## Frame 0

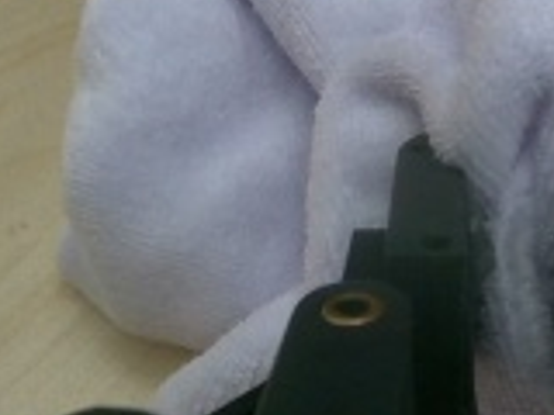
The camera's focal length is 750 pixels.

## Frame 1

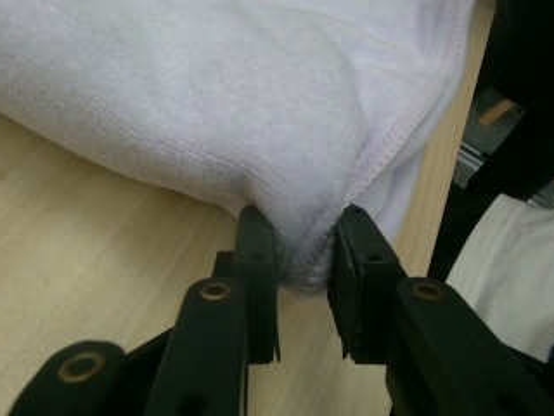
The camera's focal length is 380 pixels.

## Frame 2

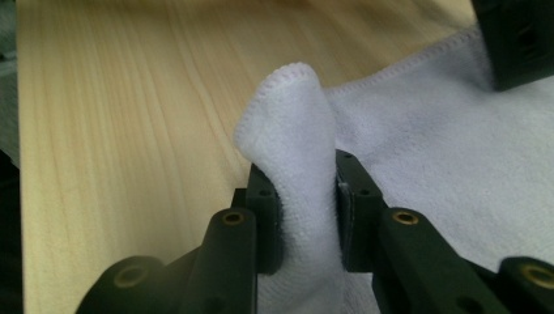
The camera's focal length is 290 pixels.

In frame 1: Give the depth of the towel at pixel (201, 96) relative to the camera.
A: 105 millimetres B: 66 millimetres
A
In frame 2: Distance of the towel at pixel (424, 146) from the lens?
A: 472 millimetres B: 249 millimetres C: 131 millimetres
C
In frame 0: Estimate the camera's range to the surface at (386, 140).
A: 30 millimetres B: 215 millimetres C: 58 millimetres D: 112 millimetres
D
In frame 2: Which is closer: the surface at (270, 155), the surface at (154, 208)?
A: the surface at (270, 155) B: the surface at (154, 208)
A
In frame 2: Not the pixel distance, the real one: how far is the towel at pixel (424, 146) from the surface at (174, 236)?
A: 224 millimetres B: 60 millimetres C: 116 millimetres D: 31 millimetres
C
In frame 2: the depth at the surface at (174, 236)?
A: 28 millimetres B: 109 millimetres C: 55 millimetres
B
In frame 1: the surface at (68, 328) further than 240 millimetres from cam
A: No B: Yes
A
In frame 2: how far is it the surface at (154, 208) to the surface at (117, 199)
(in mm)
16 millimetres.
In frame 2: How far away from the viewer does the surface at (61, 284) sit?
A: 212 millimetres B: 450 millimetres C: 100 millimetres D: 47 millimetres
C
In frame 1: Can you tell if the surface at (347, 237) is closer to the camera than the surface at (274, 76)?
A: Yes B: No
A
